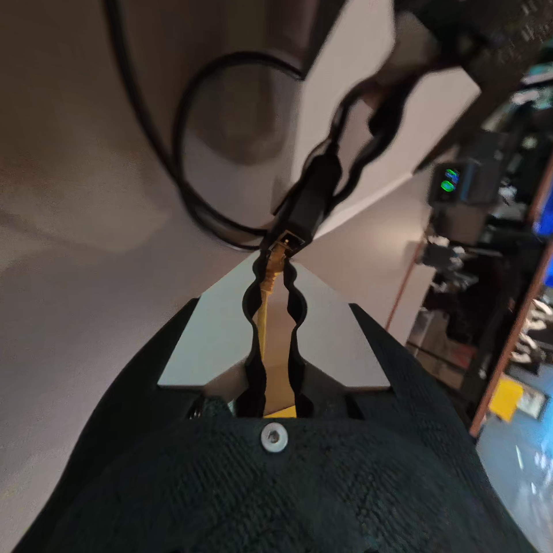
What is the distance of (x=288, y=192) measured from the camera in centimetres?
13.0

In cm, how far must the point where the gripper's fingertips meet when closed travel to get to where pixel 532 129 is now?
274.0

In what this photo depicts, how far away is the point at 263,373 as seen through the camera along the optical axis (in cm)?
27.1

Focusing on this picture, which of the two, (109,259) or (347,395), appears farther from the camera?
(109,259)

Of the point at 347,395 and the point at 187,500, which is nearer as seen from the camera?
the point at 187,500

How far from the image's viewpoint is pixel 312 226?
0.120m

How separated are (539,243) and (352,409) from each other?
1.854m

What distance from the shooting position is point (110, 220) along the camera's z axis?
0.140 meters

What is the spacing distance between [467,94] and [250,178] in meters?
0.138

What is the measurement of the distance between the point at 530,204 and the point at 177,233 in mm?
1945

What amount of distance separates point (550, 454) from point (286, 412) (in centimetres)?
391.2

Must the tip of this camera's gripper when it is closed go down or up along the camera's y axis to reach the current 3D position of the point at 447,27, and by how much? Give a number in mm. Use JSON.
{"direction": "up", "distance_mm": 94}

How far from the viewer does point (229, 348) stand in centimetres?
7.5

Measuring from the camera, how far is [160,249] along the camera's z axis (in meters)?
0.163

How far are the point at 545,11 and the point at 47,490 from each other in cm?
36.9

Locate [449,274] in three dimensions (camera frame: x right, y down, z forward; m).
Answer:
(0.360, -0.004, 0.482)

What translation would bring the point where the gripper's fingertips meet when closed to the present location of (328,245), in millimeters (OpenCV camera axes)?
(63, -25, 129)

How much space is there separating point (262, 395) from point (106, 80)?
300mm

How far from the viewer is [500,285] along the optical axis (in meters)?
1.425

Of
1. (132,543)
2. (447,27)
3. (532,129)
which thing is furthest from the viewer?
(532,129)

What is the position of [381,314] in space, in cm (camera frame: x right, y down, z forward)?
(20.2, 7.4, 44.9)

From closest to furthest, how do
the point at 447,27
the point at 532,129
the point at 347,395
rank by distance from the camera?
the point at 347,395
the point at 447,27
the point at 532,129

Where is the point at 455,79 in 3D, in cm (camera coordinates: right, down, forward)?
(7.8, -8.6, 10.2)

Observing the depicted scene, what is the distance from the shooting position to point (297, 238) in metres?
0.126

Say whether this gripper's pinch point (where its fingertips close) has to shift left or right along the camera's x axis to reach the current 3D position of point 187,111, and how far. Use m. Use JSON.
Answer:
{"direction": "left", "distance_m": 0.057}

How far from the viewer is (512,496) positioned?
2532 mm

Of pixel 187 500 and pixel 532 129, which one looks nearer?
pixel 187 500
